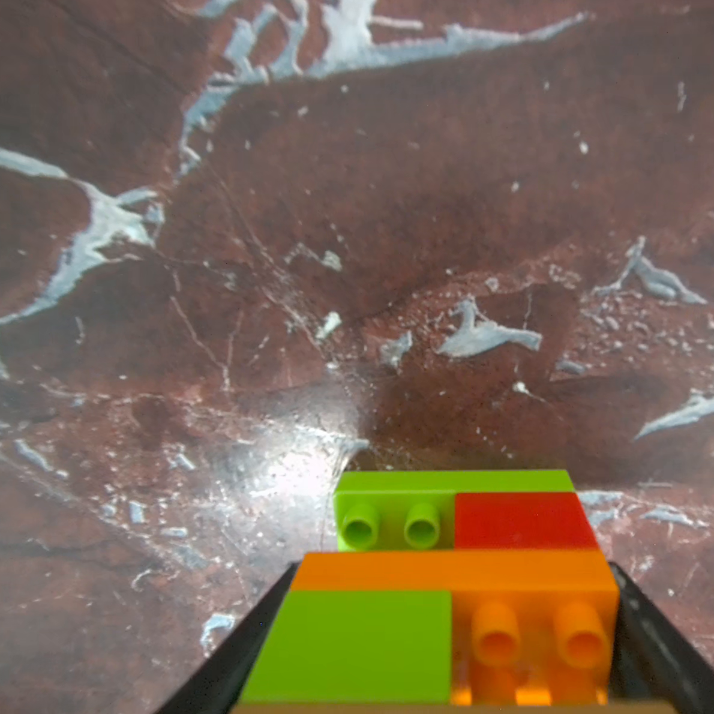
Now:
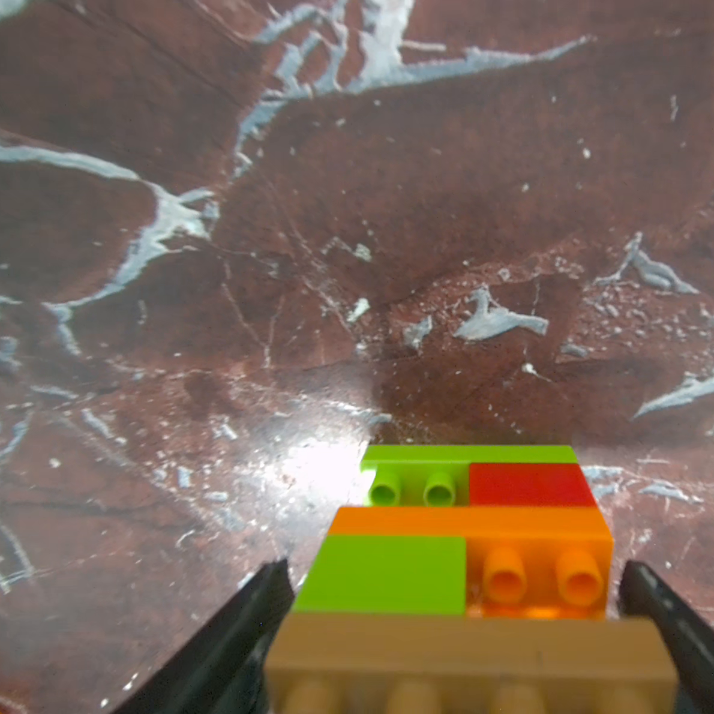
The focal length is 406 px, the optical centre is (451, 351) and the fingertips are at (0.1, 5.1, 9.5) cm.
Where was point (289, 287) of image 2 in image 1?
[248, 300]
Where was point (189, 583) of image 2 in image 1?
[148, 626]
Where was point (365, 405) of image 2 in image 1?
[339, 430]
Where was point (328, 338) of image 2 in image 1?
[295, 356]
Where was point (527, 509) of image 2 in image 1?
[521, 554]
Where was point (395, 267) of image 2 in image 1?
[369, 277]
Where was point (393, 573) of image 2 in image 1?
[366, 648]
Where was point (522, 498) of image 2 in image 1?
[516, 540]
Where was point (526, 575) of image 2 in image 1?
[521, 634]
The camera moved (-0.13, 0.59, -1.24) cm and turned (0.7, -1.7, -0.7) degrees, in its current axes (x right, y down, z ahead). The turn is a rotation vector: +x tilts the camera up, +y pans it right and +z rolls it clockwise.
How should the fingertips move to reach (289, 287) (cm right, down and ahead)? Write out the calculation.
Same point in image 1: (248, 300)
Lens distortion: small
Without the rotation = (248, 300) rotated by (-0.7, 1.7, 0.7) degrees = (264, 303)
Parallax in x = 264 - 289 = -25 px
Pixels from centre = 264 - 451 = -187 px
Depth = (focal length * move right - pixels from centre * move ahead) / parallax = (406 * (-0.13) - (-187) * (-1.24)) / (-25) = (-52.78 - 231.88) / (-25) = -284.66 / (-25) = 11.4 cm
Right of the camera = (x - centre x) * depth / focal length = (289 - 451) * 11.4 / 406 = -4.5 cm
Down from the camera = (y - centre y) * depth / focal length = (287 - 351) * 11.4 / 406 = -1.8 cm
Offset = (right, down, depth) - fingertips = (-4.5, -1.8, 11.4) - (0.1, 5.1, 9.5) = (-4.6, -6.9, 1.9) cm
Is that point where the fingertips would close? no
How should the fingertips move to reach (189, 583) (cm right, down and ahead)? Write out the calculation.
Same point in image 1: (148, 626)
Lens distortion: small
Without the rotation = (148, 626) rotated by (-0.7, 1.7, 0.7) degrees = (161, 624)
Parallax in y = 624 - 583 = 41 px
Pixels from centre = 624 - 351 = 273 px
Depth = (focal length * move down - pixels from centre * move ahead) / parallax = (406 * 0.59 - 273 * (-1.24)) / 41 = (239.54 - (-338.52)) / 41 = 578.06 / 41 = 14.1 cm
Right of the camera: about -9.1 cm
Down from the camera: about 7.5 cm
Offset = (right, down, depth) - fingertips = (-9.1, 7.5, 14.1) - (0.1, 5.1, 9.5) = (-9.2, 2.4, 4.6) cm
Is that point where the fingertips would close? no
